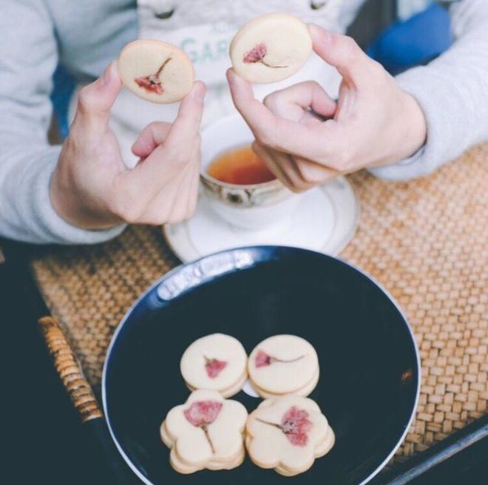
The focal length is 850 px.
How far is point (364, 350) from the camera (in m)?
0.579
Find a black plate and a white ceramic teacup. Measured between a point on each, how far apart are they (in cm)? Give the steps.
Black plate: pixel (253, 317), depth ≈ 61.2 cm
White ceramic teacup: pixel (242, 197), depth ≈ 62.3 cm
Difference across the image ≈ 8.7 cm
Depth difference = 62.3 − 61.2 = 1.1 cm
Total distance = √(difference across the image² + depth difference²) = √(8.7² + 1.1²) = 8.8 cm
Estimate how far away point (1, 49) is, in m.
0.695
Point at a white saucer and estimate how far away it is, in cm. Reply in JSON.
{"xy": [302, 229], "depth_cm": 67.5}
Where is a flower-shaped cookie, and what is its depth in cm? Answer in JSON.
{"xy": [287, 435], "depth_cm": 54.6}
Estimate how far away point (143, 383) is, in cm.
58.3
